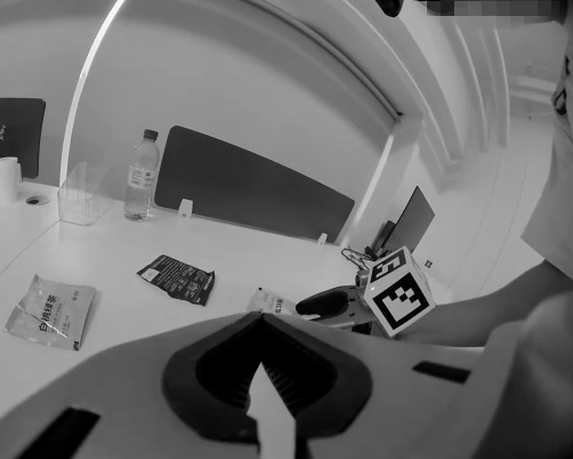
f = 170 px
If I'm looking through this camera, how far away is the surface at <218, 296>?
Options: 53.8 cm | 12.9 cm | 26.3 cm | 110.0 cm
26.3 cm
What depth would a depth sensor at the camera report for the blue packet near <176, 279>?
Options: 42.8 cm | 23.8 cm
23.8 cm
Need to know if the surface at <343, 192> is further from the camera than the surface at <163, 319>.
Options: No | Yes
Yes
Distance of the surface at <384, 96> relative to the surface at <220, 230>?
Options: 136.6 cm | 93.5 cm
136.6 cm
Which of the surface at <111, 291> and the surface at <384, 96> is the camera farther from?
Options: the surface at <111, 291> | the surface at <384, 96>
the surface at <384, 96>
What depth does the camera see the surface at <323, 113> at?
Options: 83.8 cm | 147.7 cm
83.8 cm
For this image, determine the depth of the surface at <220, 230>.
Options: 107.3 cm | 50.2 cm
50.2 cm
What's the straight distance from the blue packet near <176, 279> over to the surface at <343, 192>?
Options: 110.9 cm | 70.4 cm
110.9 cm
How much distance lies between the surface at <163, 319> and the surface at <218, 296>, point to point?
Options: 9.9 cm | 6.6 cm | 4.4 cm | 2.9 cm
9.9 cm
